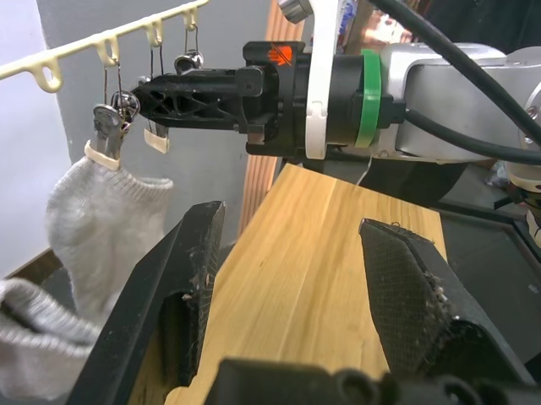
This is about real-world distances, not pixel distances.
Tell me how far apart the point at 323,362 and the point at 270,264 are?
14.9 cm

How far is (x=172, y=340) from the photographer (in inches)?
2.51

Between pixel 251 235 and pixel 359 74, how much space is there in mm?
377

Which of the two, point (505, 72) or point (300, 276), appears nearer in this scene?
point (505, 72)

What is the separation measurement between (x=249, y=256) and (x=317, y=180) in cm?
24.5

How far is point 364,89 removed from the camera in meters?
0.147

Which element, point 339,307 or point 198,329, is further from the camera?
point 339,307

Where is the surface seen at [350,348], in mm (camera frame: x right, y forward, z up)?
(88, 357, -160)

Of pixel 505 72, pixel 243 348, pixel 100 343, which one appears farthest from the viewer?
pixel 243 348

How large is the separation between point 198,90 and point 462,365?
0.143 meters

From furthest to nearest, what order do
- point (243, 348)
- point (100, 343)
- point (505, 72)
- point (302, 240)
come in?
point (302, 240) → point (243, 348) → point (505, 72) → point (100, 343)

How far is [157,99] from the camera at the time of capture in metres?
0.162

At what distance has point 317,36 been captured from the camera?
0.146m

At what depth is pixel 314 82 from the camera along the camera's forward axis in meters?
0.149

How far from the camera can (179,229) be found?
0.078m

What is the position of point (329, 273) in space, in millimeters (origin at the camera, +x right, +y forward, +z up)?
(81, 446, -97)

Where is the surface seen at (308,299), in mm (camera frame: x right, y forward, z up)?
(48, 409, -121)

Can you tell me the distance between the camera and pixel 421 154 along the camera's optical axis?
16.5cm

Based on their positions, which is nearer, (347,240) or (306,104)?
(306,104)

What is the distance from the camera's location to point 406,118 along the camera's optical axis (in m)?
0.151

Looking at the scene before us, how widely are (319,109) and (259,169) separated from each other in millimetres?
520

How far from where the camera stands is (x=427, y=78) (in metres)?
0.148

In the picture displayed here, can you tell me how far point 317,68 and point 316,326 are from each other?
309mm
